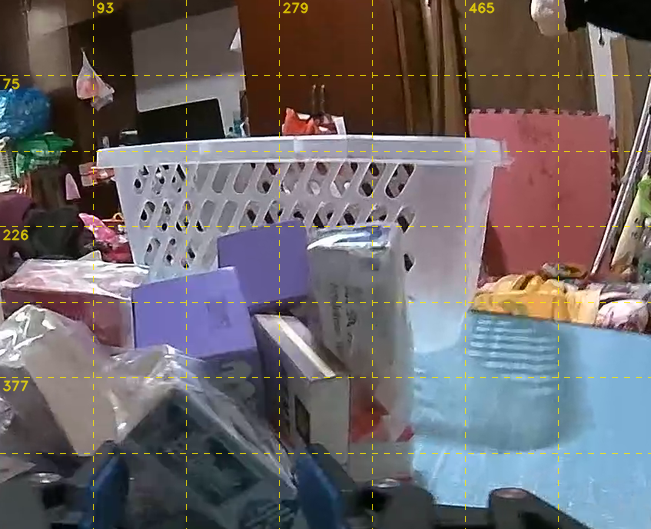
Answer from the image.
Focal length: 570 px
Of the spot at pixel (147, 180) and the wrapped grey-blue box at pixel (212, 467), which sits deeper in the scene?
The spot at pixel (147, 180).
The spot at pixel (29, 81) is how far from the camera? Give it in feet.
Roughly 10.4 ft.
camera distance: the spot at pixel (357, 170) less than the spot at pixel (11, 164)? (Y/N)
Y.
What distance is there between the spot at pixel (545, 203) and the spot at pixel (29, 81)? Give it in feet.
Roughly 10.0 ft.
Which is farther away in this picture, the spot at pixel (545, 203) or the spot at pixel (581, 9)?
The spot at pixel (545, 203).
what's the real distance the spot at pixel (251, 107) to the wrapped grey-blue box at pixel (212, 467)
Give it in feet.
Roughly 8.7 ft.
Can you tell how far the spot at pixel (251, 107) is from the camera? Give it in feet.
Roughly 8.7 ft.
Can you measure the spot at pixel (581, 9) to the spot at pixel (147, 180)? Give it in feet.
Roughly 3.6 ft.
